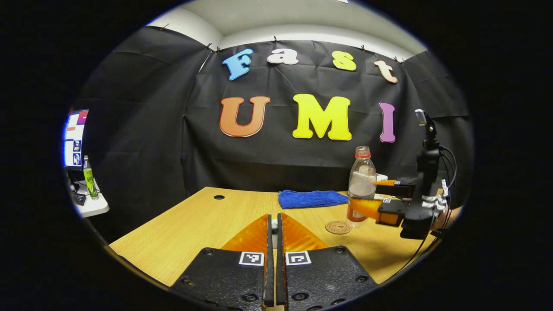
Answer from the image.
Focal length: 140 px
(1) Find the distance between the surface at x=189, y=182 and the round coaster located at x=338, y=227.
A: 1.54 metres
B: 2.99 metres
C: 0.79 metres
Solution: C
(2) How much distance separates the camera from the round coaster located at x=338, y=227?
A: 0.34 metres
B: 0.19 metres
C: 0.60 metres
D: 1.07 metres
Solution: A
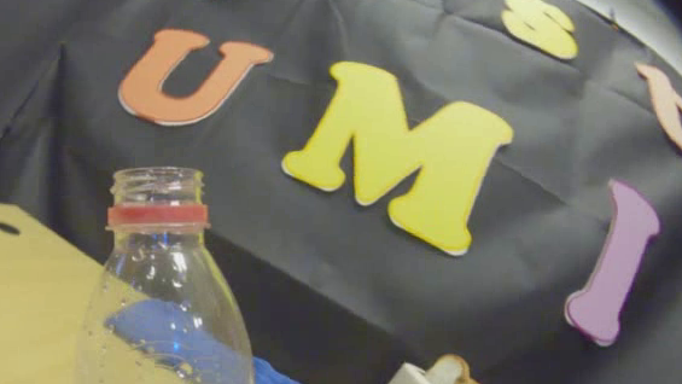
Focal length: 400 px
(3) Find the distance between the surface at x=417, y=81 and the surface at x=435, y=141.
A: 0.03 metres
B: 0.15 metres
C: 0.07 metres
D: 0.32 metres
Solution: B
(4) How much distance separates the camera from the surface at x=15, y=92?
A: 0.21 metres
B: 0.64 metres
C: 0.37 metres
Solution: B
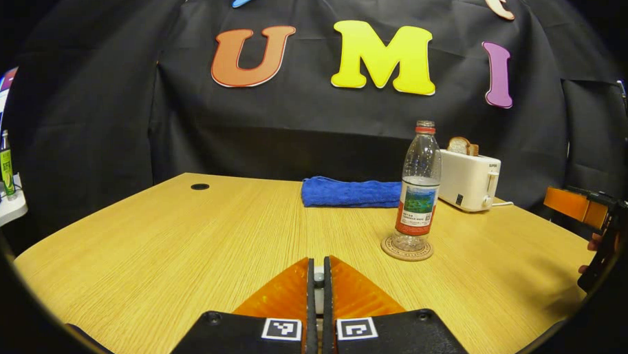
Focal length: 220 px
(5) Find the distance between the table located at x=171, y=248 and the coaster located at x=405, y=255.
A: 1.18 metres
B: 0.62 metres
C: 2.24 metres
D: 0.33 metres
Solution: D
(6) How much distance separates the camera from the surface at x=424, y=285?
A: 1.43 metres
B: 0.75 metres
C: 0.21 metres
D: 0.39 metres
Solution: C
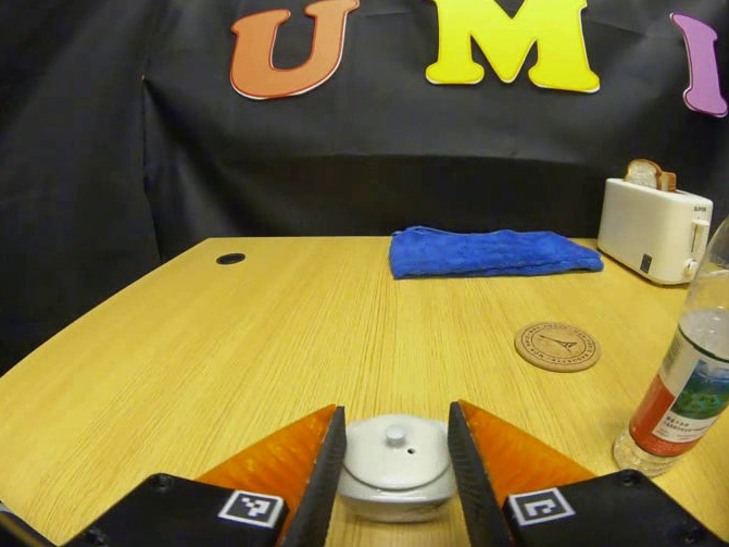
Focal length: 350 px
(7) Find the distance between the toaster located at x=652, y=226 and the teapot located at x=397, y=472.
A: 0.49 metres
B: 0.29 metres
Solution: A
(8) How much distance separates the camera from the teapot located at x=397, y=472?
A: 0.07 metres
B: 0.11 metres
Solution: B
